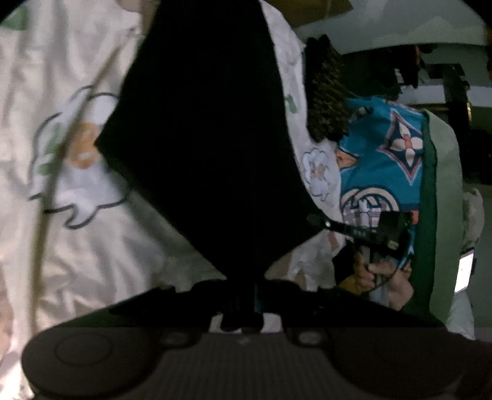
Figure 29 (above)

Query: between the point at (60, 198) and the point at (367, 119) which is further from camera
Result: The point at (367, 119)
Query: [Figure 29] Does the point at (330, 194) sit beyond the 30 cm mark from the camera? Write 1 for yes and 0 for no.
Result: 1
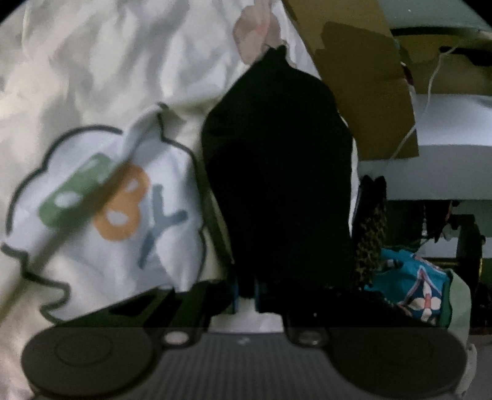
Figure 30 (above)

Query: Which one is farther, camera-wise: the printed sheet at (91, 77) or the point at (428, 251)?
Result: The point at (428, 251)
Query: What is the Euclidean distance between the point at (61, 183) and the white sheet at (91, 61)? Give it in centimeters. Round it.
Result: Around 7 cm
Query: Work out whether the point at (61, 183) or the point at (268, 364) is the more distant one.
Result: The point at (61, 183)
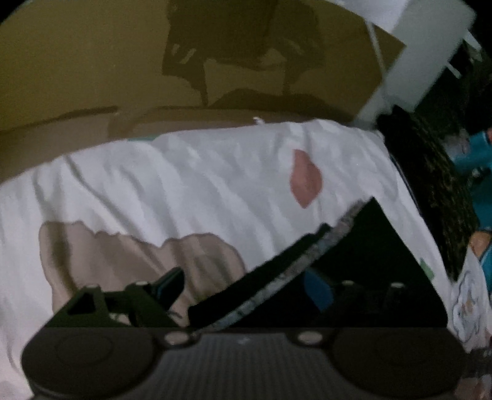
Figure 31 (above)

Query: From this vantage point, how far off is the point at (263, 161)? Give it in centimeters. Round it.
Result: Around 27 cm
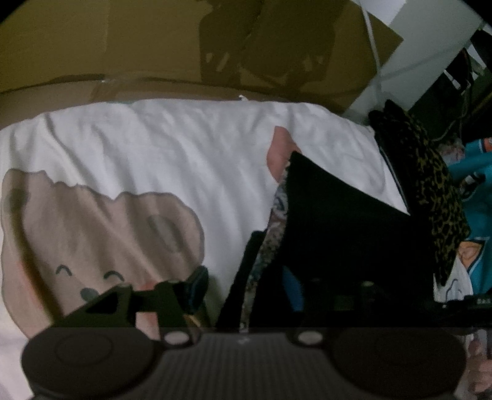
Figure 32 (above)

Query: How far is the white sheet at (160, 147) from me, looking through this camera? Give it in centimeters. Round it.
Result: Around 20 cm
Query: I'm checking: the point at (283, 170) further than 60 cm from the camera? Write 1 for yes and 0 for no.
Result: 0
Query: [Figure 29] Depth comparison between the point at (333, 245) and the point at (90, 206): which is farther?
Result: The point at (333, 245)
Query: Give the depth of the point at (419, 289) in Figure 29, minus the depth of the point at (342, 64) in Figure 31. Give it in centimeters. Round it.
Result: 20 cm
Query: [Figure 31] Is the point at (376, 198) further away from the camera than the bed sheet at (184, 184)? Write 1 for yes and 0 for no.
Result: 1
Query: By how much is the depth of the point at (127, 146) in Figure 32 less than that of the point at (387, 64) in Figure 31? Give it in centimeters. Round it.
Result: 8 cm
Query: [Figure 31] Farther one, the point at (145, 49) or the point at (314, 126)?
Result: The point at (314, 126)
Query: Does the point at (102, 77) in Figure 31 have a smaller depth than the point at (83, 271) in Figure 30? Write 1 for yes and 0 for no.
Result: 0
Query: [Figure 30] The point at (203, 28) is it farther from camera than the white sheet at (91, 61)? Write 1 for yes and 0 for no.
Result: 1
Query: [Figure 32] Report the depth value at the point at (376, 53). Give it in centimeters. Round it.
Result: Around 24 cm
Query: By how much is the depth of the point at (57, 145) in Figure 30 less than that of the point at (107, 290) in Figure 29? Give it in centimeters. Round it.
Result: 11 cm
